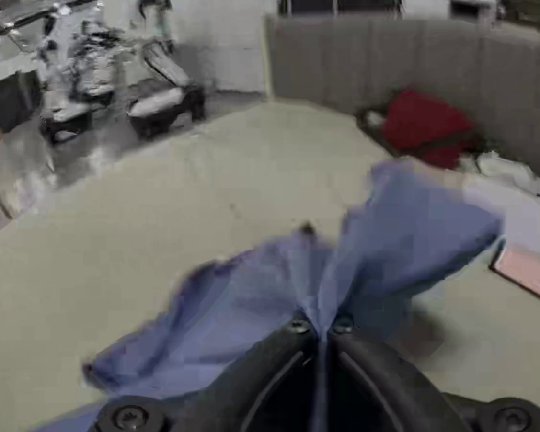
> Estimate the distance that separates the point at column 416, row 327 and the point at column 166, row 333. I need it in mm. Tell me briefly.
About 308 mm, straight-line.
> Estimate the distance that separates the point at column 466, row 39 and the point at column 325, row 99. I need it in mm. Tell me briefly.
About 500 mm, straight-line.
> Estimate the distance that separates the point at column 177, row 235 and the point at column 270, row 70. I need it in mm. Tell me briefly.
About 796 mm, straight-line.
> distance from camera to the point at column 325, row 99 in mm? Tell me briefly.
It's roughly 844 mm from the lens.
> Along the viewing direction, how far away is the point at column 146, row 182 in mm? Tell me briefly.
Roughly 684 mm.
> How far away from the viewer does the point at column 416, row 327 sit in mm? Tell me briefly.
284 mm.
> Checking: how far is the point at column 166, row 333 from my camera right now in mm? Tell me briefly.
It's roughly 317 mm from the lens.
